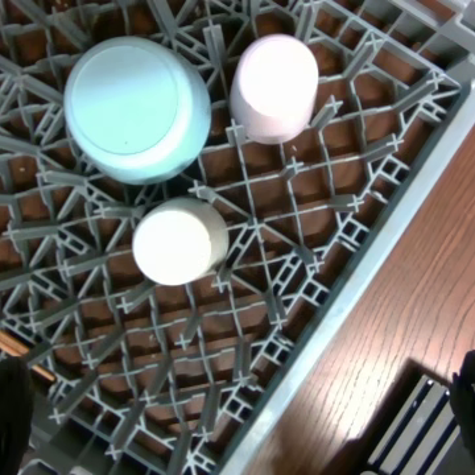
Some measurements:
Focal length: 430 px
<question>Any idea how wide the light-blue bowl is, in millimetres? No need to be exact. Number only.</question>
<answer>112</answer>
